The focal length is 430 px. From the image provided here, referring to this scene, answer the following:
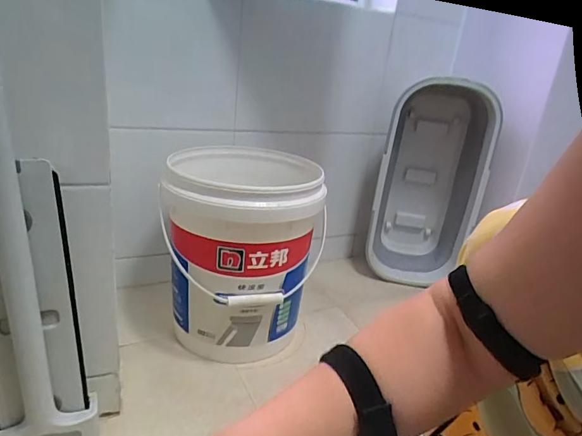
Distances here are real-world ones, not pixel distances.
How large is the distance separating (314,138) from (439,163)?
419 millimetres

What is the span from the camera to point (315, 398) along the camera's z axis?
300 millimetres

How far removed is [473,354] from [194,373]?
0.589m

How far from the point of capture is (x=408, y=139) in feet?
3.999

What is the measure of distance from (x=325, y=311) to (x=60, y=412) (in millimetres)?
572

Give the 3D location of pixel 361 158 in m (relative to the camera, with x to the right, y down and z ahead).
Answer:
(0.198, -0.168, 1.202)

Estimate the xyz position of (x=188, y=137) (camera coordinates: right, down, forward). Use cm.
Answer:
(-22.8, -17.9, 94.7)

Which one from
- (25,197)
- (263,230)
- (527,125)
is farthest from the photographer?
(527,125)

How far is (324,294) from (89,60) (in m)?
0.743

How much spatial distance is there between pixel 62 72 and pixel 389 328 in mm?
733

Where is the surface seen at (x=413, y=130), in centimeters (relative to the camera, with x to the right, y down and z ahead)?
(34.9, -25.0, 121.6)

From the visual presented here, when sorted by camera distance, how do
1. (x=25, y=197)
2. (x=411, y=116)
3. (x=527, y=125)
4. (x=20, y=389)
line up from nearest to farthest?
(x=25, y=197) → (x=20, y=389) → (x=527, y=125) → (x=411, y=116)

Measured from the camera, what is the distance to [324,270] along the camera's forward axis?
126.5 cm

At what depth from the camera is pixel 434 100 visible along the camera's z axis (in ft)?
3.927

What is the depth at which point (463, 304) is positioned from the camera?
0.296 m

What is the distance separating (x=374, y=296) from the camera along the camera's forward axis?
1.100 metres

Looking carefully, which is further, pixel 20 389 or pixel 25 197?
pixel 20 389

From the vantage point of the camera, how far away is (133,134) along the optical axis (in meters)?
0.892

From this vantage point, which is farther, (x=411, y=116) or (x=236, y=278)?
(x=411, y=116)

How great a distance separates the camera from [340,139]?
111.4 cm

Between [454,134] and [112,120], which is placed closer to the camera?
[112,120]

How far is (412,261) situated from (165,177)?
78.9cm

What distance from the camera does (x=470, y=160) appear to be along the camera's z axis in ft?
3.703
